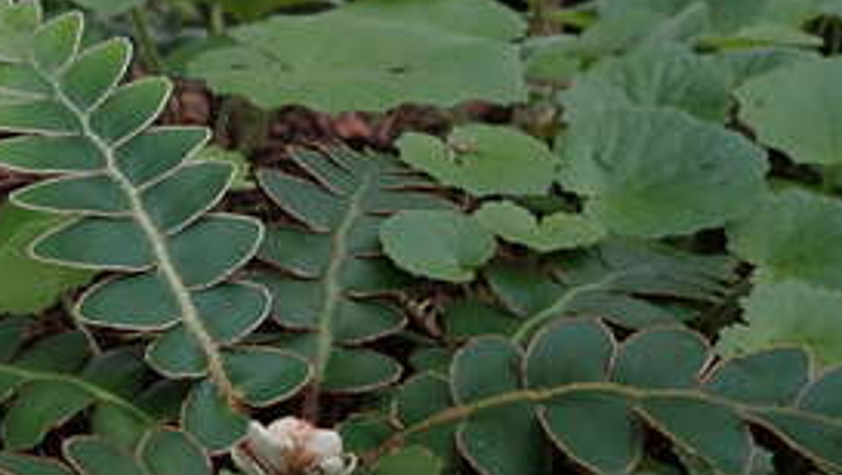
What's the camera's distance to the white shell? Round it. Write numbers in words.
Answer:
Twelve inches
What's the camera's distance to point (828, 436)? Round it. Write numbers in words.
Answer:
Twelve inches
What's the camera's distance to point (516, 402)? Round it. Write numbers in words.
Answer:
Thirteen inches
